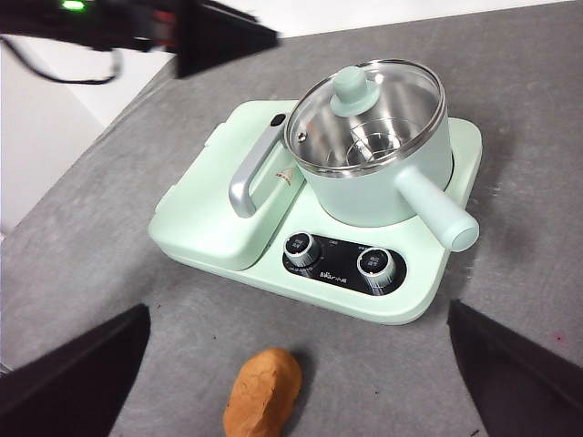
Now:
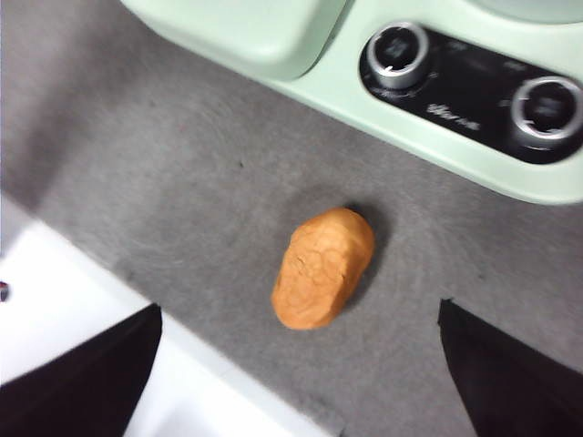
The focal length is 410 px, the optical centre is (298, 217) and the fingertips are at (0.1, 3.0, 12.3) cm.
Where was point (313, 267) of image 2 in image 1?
[252, 387]
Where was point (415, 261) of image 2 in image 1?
[332, 388]
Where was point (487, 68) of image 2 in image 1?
[346, 250]
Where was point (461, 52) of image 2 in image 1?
[335, 245]
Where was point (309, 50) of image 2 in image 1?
[253, 251]
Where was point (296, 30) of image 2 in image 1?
[244, 237]
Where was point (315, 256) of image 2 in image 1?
[254, 379]
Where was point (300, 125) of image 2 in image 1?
[256, 305]
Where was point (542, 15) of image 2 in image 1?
[368, 223]
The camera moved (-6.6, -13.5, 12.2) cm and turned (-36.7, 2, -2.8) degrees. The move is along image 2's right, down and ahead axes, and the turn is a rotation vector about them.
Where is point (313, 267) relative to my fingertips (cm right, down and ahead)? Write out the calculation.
In image 1: (252, 387)
Lens distortion: small
Corrected for the turn = (252, 387) rotated by (36.7, -2, 2.8) degrees = (238, 111)
Shift in y = 111 - 267 = -156 px
Pixels from centre = 111 - 217 = -106 px
Depth = (focal length * move down - pixels from centre * move ahead) / shift = (410 * (-13.5) - (-106) * 12.2) / (-156) = (-5535 - (-1293.2)) / (-156) = -4241.8 / (-156) = 27.2 cm
Right of the camera = (x - centre x) * depth / focal length = (313 - 298) * 27.2 / 410 = 1.0 cm
Down from the camera = (y - centre y) * depth / focal length = (267 - 217) * 27.2 / 410 = 3.3 cm
From the fingertips = (right, down, depth) - fingertips = (1.0, 3.3, 27.2) - (0.1, 3.0, 12.3) = (0.9, 0.3, 14.9) cm
Between the fingers? no
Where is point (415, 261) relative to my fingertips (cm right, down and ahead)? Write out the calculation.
In image 1: (332, 388)
Lens distortion: small
Corrected for the turn = (332, 388) rotated by (36.7, -2, 2.8) degrees = (314, 115)
Shift in y = 115 - 261 = -146 px
Pixels from centre = 115 - 217 = -102 px
Depth = (focal length * move down - pixels from centre * move ahead) / shift = (410 * (-13.5) - (-102) * 12.2) / (-146) = (-5535 - (-1244.4)) / (-146) = -4290.6 / (-146) = 29.4 cm
Right of the camera = (x - centre x) * depth / focal length = (415 - 298) * 29.4 / 410 = 8.4 cm
Down from the camera = (y - centre y) * depth / focal length = (261 - 217) * 29.4 / 410 = 3.2 cm
From the fingertips = (right, down, depth) - fingertips = (8.4, 3.2, 29.4) - (0.1, 3.0, 12.3) = (8.3, 0.2, 17.1) cm
Between the fingers? no
